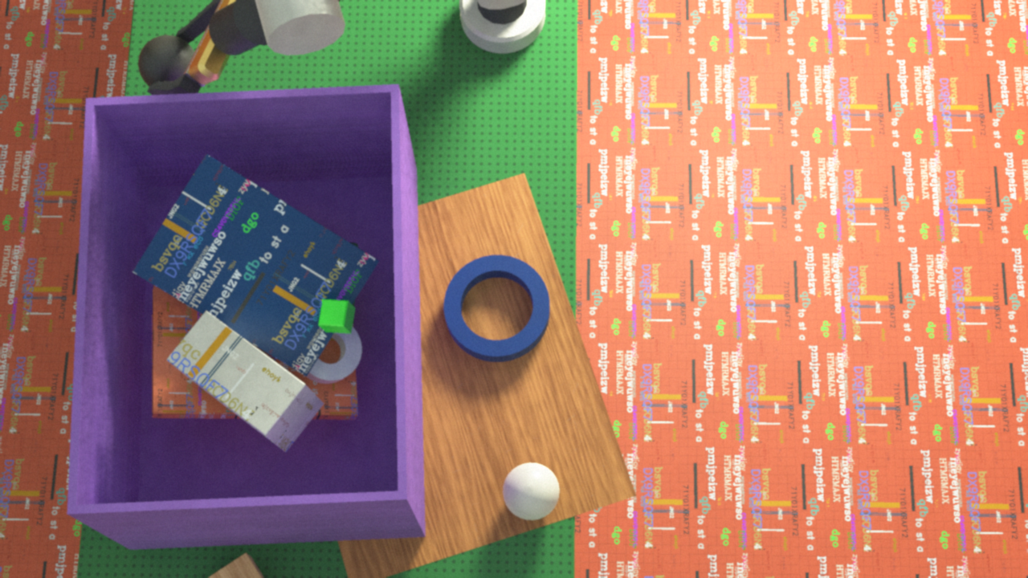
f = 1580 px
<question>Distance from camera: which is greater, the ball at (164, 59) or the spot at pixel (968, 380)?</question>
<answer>For the ball at (164, 59) versus the spot at pixel (968, 380), the deeper object is the spot at pixel (968, 380).</answer>
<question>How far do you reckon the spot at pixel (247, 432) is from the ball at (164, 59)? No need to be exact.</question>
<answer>A straight line from the spot at pixel (247, 432) to the ball at (164, 59) would be 39 centimeters long.</answer>
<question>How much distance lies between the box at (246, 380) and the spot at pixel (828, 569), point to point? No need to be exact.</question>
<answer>The direct distance between the box at (246, 380) and the spot at pixel (828, 569) works out to 111 centimeters.</answer>
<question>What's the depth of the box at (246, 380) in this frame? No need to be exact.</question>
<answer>Measured from the camera, the box at (246, 380) is 145 centimeters away.</answer>
